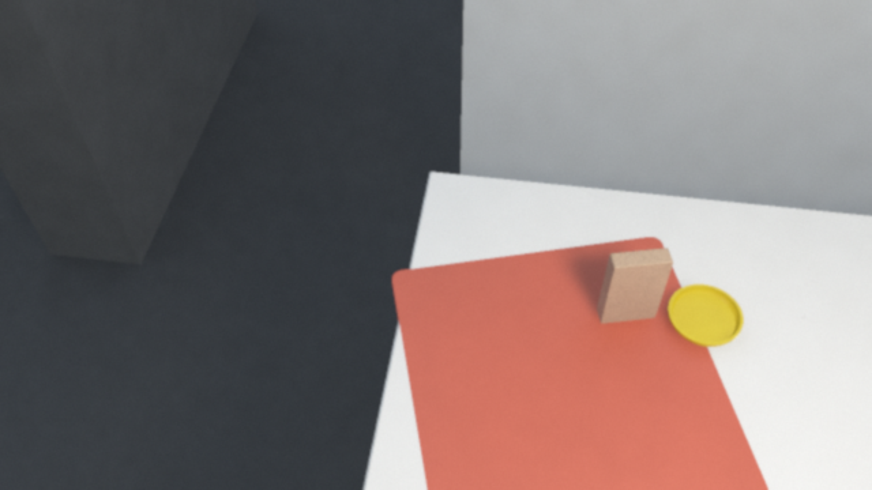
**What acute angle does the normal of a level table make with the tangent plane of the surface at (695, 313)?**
90 degrees

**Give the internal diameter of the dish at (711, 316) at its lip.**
5.9 centimetres

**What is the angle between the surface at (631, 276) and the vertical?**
0 degrees

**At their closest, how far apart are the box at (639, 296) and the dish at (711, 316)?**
1.0 centimetres

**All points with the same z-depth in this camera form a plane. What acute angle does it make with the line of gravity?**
51 degrees

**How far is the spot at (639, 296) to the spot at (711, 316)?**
7.8 centimetres

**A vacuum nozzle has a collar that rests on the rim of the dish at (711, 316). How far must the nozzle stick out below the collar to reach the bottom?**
0.7 centimetres

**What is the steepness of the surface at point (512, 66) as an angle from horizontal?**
90 degrees

